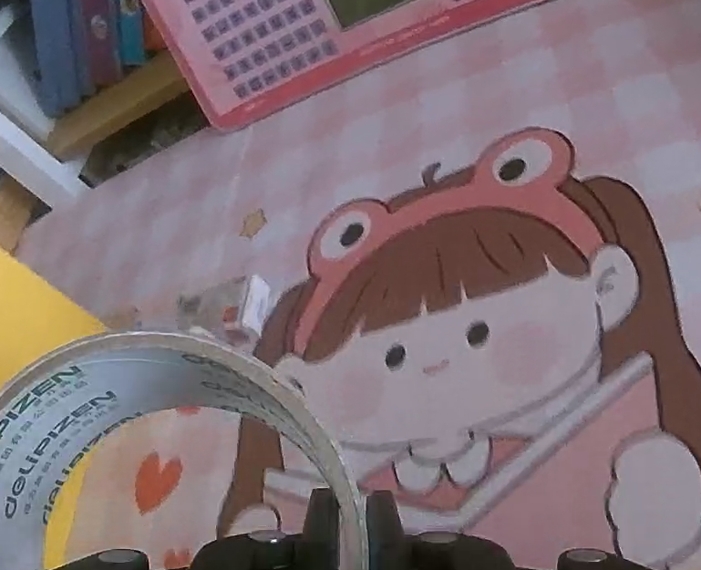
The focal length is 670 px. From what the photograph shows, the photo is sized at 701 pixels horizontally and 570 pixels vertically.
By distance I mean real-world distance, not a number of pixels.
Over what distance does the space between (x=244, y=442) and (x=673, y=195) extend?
0.704 feet

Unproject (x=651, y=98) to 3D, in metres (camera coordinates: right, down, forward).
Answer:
(0.139, -0.089, 0.287)

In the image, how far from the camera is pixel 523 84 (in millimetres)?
340

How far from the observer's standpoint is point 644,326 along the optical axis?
0.227 meters

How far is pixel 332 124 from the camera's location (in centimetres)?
41.7

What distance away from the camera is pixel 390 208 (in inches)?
13.40

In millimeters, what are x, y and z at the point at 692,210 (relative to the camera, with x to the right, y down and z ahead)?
(133, -31, 242)

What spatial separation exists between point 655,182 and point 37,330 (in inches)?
12.71

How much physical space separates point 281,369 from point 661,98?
0.719 ft

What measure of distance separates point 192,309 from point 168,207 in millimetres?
147

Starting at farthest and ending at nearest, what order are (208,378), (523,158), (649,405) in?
(523,158), (649,405), (208,378)

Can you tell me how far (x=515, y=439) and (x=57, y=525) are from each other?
0.826ft

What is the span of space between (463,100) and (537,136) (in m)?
0.062

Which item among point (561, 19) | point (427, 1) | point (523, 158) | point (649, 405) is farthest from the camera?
point (427, 1)

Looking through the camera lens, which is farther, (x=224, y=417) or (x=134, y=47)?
(x=134, y=47)

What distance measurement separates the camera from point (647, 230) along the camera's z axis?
25.0 centimetres

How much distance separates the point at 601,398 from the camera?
0.728 ft

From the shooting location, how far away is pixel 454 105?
361mm

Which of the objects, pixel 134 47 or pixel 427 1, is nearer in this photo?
pixel 427 1

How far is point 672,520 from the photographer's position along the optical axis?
184 millimetres

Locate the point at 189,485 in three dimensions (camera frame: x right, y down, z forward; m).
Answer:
(-0.076, 0.094, 0.306)

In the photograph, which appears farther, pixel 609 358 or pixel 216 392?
pixel 609 358

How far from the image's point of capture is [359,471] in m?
0.260
